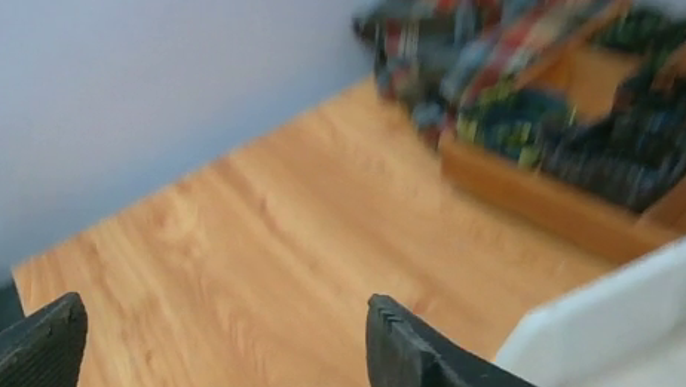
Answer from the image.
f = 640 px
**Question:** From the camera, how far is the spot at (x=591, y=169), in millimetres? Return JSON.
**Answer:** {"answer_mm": 484}

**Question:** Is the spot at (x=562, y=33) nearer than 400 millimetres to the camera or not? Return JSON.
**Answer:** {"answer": false}

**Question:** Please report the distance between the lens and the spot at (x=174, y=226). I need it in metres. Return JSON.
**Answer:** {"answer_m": 0.646}

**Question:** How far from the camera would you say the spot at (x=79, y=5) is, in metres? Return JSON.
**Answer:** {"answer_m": 0.611}

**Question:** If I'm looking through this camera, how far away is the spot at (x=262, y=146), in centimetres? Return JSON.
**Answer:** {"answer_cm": 72.9}

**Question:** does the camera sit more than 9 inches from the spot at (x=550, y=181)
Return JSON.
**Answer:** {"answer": true}

